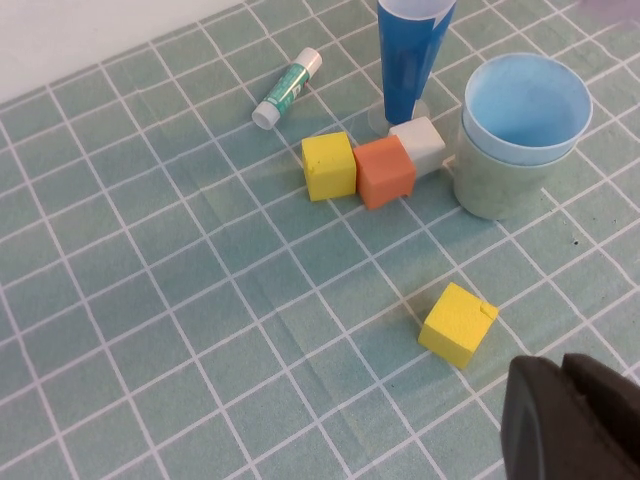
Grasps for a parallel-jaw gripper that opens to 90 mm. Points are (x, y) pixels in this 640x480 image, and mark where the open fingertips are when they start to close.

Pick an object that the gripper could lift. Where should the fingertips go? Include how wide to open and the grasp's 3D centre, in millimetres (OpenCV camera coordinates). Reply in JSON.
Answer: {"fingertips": [[450, 106], [587, 150]], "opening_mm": 90, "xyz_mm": [126, -76, 394]}

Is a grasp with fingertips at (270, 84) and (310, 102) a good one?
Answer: Yes

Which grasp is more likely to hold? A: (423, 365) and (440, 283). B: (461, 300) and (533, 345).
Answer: A

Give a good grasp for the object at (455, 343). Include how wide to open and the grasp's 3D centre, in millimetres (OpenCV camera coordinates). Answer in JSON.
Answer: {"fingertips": [[416, 309], [493, 355]], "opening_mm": 58, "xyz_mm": [88, 57, 405]}

